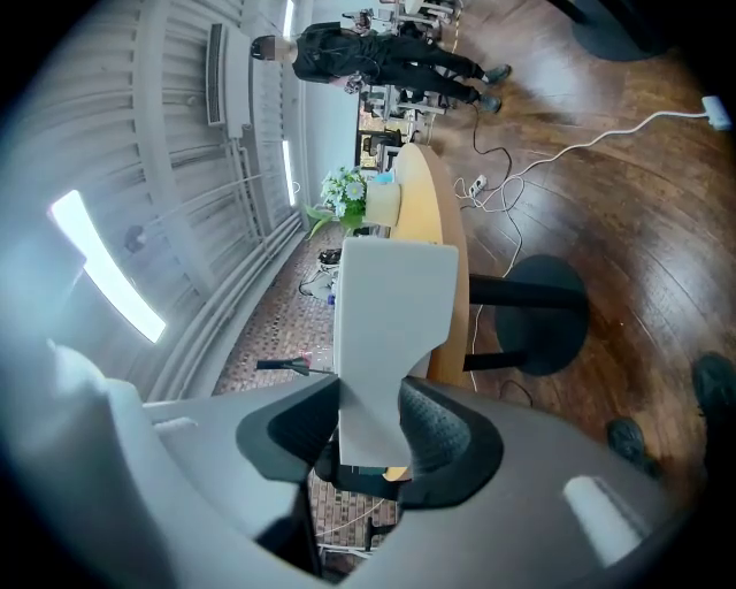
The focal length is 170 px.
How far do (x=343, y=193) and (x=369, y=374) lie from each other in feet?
1.137

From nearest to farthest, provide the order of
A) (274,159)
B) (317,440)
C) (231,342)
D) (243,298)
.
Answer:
1. (317,440)
2. (231,342)
3. (243,298)
4. (274,159)

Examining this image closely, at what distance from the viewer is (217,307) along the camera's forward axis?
5.531 ft

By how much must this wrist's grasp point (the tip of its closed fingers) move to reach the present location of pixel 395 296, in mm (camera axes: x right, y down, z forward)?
(20, -51, -15)

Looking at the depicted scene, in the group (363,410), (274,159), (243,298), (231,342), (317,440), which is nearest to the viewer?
(317,440)

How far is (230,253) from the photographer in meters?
2.229

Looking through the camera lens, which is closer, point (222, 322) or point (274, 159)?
point (222, 322)

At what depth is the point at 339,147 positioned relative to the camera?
306.0 centimetres

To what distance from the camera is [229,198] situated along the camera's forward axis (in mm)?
2102

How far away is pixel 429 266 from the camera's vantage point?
0.296 ft

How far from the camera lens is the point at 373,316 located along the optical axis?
0.093 meters

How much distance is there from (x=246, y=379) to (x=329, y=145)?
4.352 m

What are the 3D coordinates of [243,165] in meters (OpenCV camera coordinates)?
(-1.951, -1.977, 1.953)

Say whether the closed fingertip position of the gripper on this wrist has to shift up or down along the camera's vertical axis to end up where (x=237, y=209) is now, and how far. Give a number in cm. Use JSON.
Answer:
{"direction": "up", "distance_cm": 145.3}

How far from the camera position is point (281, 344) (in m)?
1.707

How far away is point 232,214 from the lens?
2272mm

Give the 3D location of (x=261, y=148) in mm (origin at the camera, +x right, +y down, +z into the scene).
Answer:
(-1925, -2569, 2252)

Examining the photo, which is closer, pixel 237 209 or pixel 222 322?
pixel 222 322

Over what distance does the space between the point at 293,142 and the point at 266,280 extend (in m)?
2.995

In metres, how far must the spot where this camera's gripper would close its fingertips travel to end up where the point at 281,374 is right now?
1.807

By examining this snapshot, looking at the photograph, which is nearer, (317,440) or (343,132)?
(317,440)

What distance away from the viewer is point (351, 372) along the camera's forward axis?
0.094 metres

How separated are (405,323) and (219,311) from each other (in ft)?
7.694

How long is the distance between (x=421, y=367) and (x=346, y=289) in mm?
63

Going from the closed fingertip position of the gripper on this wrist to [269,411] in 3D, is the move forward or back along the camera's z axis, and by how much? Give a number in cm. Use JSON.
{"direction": "back", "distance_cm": 5.2}

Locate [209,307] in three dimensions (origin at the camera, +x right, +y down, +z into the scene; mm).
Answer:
(-1871, 170, 1602)

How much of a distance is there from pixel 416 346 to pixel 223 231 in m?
3.080
